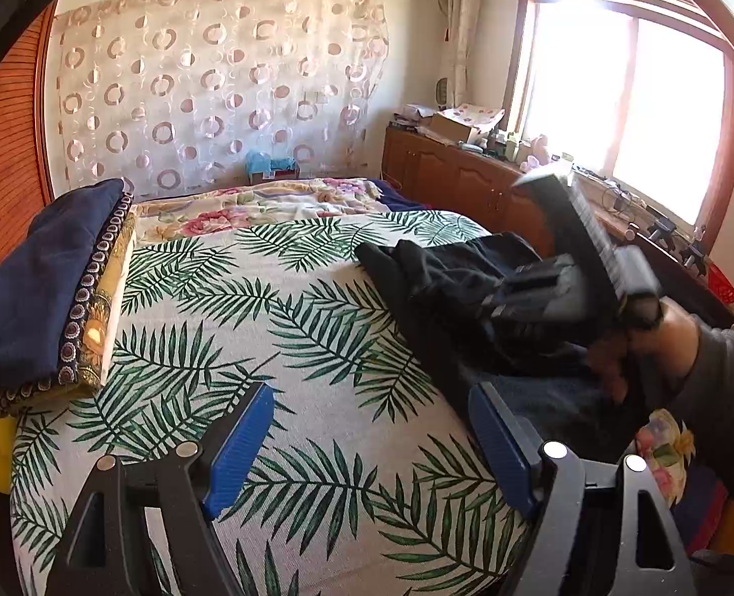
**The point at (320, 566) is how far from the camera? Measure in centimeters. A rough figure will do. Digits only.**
12

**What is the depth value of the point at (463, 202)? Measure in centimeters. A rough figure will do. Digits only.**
162

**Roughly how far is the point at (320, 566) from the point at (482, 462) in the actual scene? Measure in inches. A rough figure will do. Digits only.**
5

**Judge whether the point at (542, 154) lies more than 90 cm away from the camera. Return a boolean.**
True

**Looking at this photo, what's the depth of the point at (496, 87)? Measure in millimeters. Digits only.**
1549

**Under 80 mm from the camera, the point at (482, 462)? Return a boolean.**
False

